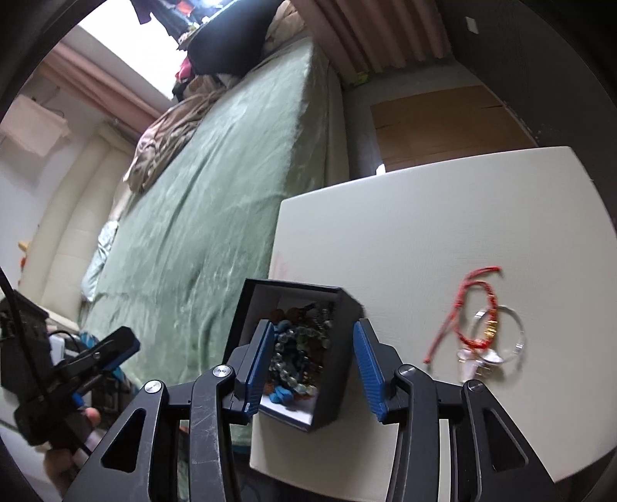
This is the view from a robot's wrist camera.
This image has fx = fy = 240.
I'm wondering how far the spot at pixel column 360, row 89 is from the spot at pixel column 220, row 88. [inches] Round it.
35
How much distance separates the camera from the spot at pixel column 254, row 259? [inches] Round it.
13
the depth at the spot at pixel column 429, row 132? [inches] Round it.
31
